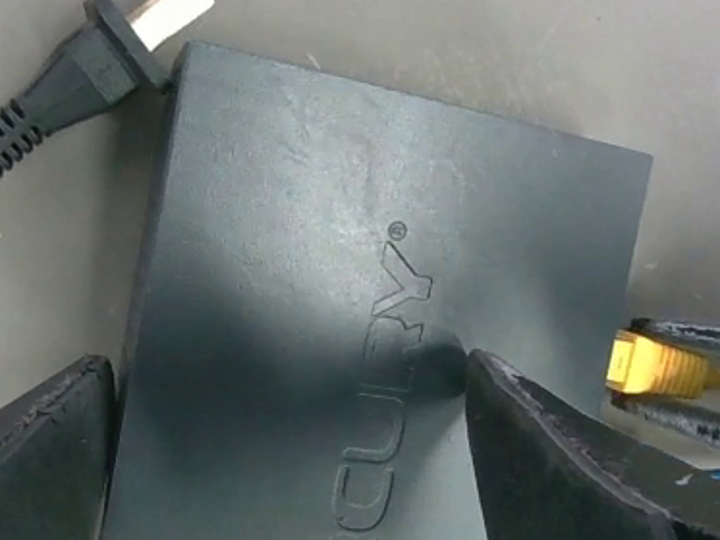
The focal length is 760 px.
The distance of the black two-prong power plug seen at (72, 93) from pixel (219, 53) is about 3 centimeters.
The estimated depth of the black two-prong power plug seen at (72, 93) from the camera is 13 centimeters.
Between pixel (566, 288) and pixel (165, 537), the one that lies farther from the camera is pixel (566, 288).
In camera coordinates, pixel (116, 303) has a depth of 16 centimeters.
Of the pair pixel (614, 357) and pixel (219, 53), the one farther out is pixel (614, 357).
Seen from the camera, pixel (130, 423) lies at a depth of 13 centimeters.
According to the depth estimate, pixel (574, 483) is 9 centimeters from the camera.
